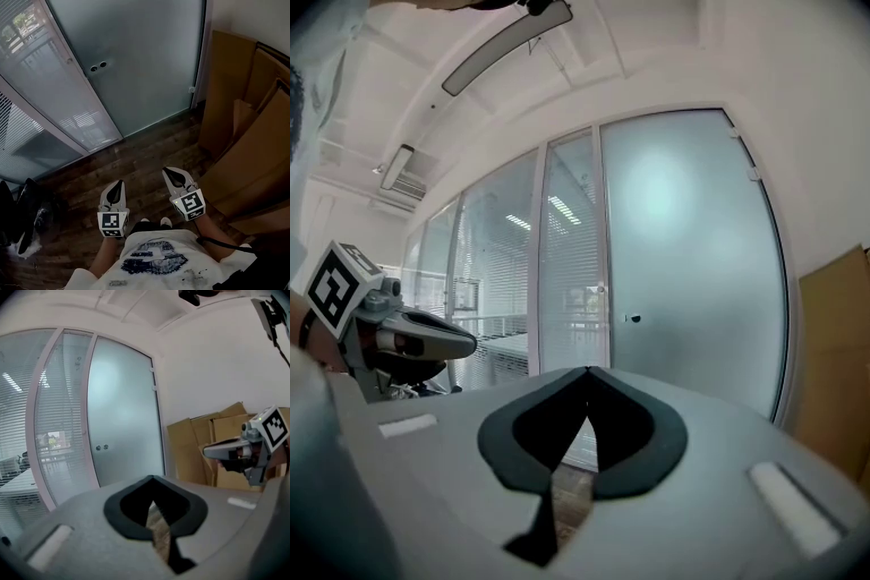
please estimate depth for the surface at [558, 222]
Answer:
36.9 inches
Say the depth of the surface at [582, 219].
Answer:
34.4 inches
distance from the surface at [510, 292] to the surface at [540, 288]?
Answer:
9.8 inches
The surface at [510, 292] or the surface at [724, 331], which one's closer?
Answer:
The surface at [724, 331]
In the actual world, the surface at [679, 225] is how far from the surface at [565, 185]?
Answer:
27.2 inches
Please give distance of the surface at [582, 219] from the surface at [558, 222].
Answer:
6.1 inches
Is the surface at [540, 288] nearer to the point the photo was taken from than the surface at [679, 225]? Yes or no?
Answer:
No
